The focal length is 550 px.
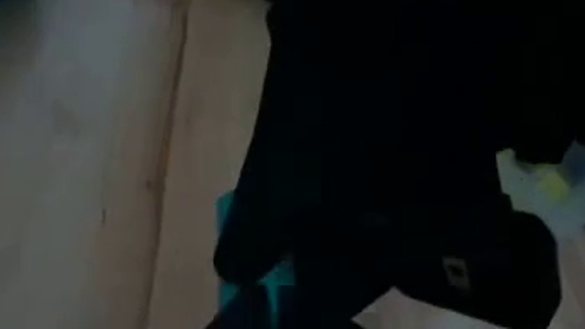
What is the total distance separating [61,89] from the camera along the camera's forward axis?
0.315 metres

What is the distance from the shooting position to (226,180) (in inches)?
12.94

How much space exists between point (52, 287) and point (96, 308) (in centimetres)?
2.2

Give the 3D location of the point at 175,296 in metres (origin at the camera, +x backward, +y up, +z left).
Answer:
(-0.261, -0.066, 0.059)

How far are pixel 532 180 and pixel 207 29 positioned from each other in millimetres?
259

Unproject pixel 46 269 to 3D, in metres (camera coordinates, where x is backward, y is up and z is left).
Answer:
(-0.238, -0.049, 0.115)

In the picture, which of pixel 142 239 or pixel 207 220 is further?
pixel 207 220

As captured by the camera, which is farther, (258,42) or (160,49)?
(258,42)

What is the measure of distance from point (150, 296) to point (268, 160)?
0.490ft

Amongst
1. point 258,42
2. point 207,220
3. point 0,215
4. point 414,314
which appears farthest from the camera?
point 258,42

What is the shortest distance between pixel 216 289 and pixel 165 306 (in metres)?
0.030

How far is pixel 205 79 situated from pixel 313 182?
0.271m

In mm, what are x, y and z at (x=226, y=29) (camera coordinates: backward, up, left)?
(-436, 106, 54)

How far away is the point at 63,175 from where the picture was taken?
0.276 m

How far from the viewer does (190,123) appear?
34.7 cm

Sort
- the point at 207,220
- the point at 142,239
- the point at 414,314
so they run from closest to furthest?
the point at 142,239, the point at 207,220, the point at 414,314

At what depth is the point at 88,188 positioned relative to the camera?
278mm

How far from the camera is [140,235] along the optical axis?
27.4 centimetres

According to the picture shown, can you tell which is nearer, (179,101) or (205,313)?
(205,313)

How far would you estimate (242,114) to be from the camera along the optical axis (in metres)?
0.377

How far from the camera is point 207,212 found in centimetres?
30.6

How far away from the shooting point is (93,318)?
0.234 meters

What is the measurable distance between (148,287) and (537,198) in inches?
10.88
